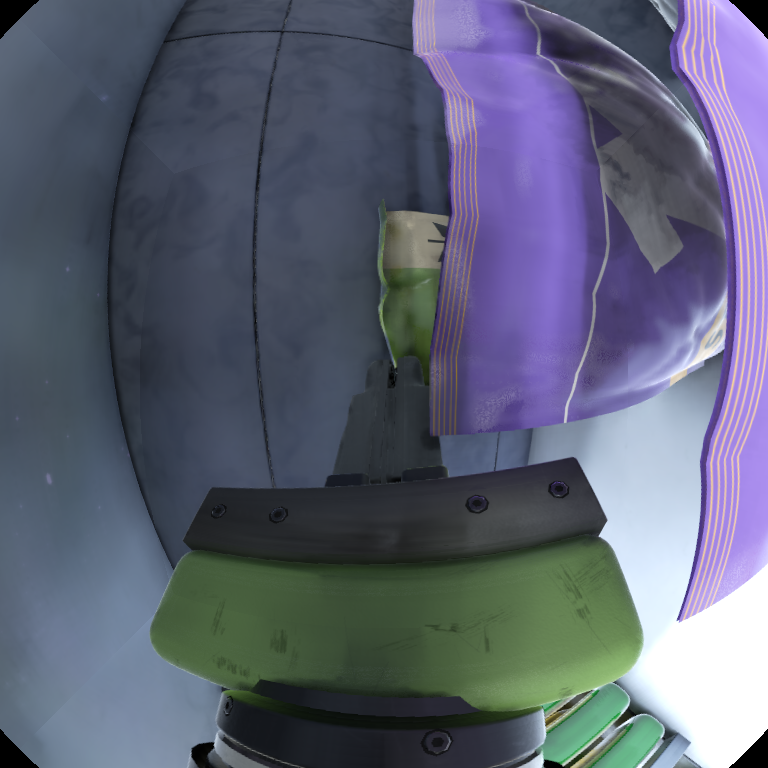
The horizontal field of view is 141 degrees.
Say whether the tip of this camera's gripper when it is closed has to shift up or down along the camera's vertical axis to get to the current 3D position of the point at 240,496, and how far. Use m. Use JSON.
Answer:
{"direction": "down", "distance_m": 0.029}

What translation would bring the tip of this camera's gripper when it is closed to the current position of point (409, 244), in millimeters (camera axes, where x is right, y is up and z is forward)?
(6, 71, -6)

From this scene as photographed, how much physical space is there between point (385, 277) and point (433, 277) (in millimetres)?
25

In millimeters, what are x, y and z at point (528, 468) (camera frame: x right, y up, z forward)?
(32, -19, 62)

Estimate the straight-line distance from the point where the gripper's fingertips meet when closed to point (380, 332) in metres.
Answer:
0.06

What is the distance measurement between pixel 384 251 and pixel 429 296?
0.108 ft

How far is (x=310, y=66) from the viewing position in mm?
142

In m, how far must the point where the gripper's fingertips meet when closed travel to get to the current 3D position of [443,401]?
0.08

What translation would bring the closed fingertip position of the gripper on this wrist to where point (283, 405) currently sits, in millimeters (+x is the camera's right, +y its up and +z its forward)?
(-71, -14, 39)

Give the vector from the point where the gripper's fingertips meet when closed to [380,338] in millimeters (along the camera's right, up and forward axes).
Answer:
(-9, 30, 52)

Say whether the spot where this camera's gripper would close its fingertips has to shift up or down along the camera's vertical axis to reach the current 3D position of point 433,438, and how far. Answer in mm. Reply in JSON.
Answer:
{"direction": "down", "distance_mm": 17}

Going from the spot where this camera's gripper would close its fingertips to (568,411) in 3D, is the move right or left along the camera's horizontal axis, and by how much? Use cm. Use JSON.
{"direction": "right", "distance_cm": 4.5}

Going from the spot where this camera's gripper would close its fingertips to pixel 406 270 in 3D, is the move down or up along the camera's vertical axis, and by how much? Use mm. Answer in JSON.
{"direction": "up", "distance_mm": 57}

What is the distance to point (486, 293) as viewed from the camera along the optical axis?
2.68 inches

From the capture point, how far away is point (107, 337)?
0.14 meters

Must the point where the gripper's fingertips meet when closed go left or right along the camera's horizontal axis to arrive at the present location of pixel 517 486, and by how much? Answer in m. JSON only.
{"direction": "right", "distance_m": 0.021}

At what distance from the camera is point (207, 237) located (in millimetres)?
154

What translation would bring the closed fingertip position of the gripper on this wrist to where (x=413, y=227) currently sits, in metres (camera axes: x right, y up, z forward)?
(0.008, 0.080, -0.007)

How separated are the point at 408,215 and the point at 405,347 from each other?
0.07 m

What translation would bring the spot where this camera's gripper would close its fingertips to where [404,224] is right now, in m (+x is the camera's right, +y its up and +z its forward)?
(0.004, 0.082, -0.007)
